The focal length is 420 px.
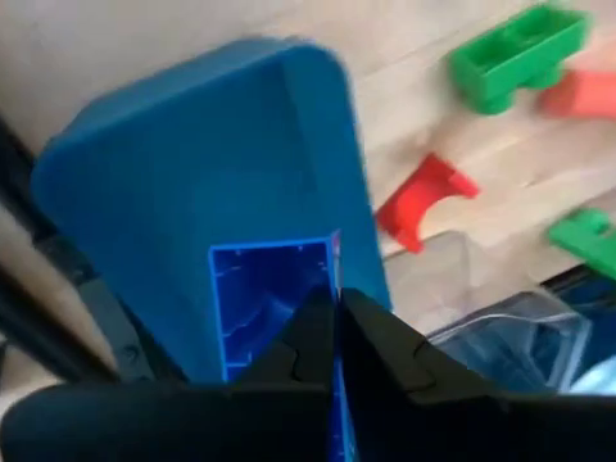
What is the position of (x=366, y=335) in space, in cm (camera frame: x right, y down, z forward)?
(1.1, 1.9, 7.7)

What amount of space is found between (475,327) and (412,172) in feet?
0.734

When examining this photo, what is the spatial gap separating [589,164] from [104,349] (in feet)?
1.305

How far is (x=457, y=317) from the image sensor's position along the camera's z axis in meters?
0.413

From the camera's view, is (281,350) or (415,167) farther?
(415,167)

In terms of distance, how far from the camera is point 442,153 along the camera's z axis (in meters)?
0.288

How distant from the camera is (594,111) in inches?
10.94

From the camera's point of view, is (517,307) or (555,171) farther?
(517,307)

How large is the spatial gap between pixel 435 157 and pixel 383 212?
0.165 feet

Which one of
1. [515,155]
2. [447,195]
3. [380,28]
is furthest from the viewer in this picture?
[515,155]

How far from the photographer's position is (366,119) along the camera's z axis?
0.831ft

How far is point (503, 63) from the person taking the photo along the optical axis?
230 mm

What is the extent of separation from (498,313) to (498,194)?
154 millimetres

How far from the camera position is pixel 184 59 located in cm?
20.0

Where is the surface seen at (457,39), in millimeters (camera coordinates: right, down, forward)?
(86, -110, 243)

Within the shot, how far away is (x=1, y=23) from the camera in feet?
0.551

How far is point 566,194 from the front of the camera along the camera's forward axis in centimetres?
35.9

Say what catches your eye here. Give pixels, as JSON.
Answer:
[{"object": "blue block", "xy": [271, 308]}, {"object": "blue bin", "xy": [194, 168]}]
